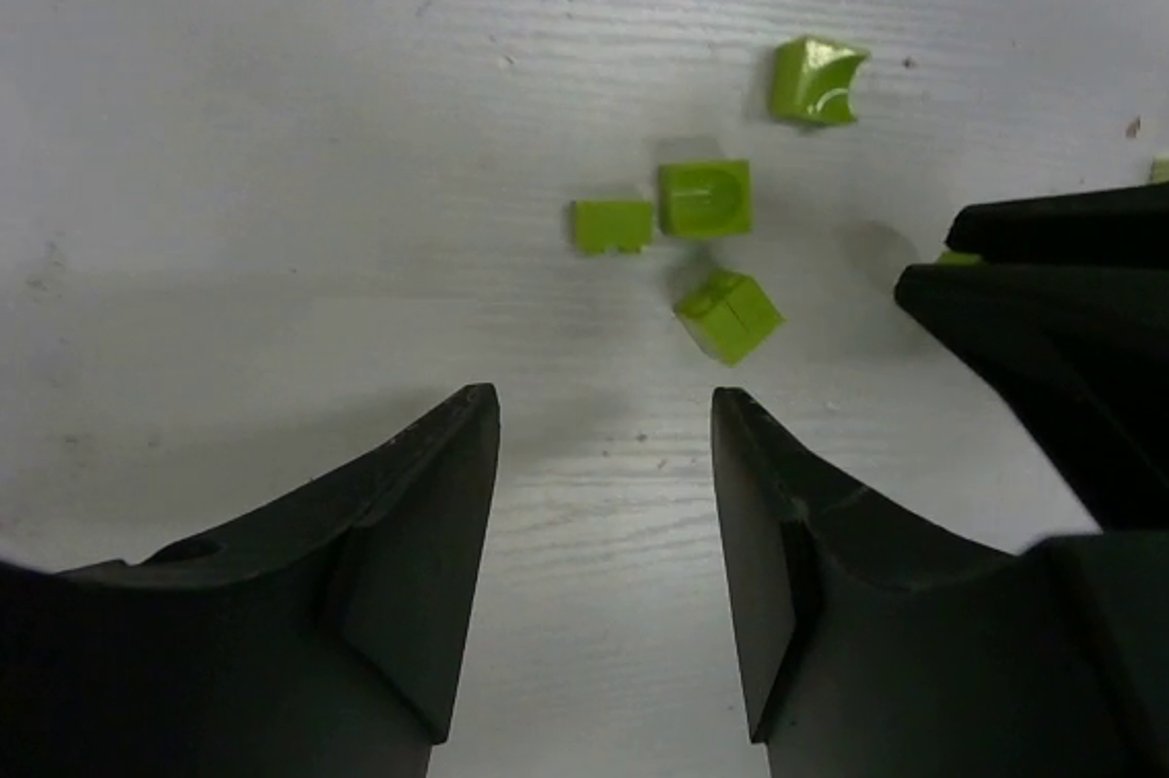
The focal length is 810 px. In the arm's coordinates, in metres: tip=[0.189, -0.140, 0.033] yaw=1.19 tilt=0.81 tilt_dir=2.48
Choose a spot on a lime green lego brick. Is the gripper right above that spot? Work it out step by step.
Lime green lego brick: pixel (704, 194)
Spot straight below the gripper: (582, 372)
Gap right in the image ≈ 0.026 m
Gap up in the image ≈ 0.038 m
Image right, in the arm's axes = (cos(yaw), sin(yaw)) = (cos(1.19), sin(1.19)) = (0.372, 0.928)
Image up, in the arm's axes = (-sin(yaw), cos(yaw)) = (-0.928, 0.372)
Move = gap right × image right + gap up × image up = 0.026 × (0.372, 0.928) + 0.038 × (-0.928, 0.372) = (-0.026, 0.038) m
Target = tip + move = (0.189, -0.140) + (-0.026, 0.038) = (0.163, -0.102) m
Length of the move = √((-0.026)² + 0.038²) = 0.046 m
Lined up (within 0.02 m)? 0.046 ≥ 0.02, so no
